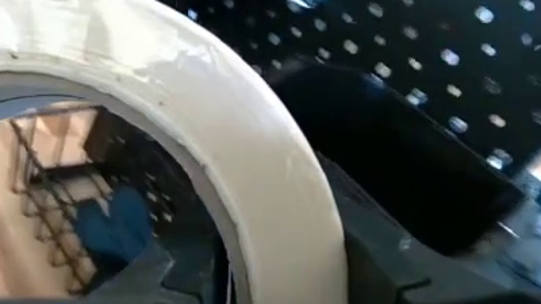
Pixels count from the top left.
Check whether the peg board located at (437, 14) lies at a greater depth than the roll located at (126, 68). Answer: yes
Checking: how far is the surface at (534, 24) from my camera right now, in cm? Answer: roughly 22.6 centimeters
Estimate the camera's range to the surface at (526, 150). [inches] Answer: roughly 9.2 inches
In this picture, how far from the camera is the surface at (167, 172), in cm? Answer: roughly 36.8 centimeters
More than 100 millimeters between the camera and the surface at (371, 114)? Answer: yes
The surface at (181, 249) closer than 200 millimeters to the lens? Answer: yes
